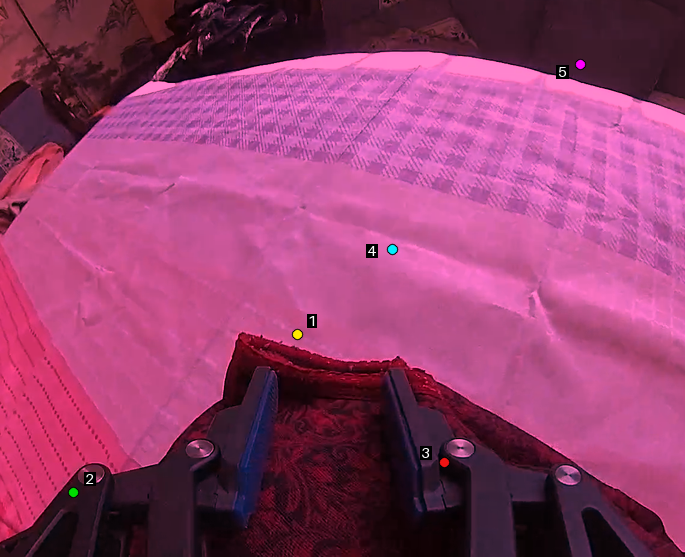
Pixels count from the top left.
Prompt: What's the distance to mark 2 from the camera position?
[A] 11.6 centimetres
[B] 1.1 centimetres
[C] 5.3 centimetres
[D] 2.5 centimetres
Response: [C]

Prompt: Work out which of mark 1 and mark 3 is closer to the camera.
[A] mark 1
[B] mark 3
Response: [B]

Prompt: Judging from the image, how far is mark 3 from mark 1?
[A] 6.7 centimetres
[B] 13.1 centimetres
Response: [B]

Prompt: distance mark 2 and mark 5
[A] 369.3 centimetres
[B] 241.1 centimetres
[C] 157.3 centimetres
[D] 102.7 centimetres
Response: [D]

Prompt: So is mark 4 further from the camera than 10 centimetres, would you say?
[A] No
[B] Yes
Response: [B]

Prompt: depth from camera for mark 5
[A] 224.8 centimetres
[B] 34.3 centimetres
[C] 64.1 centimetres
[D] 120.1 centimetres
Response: [C]

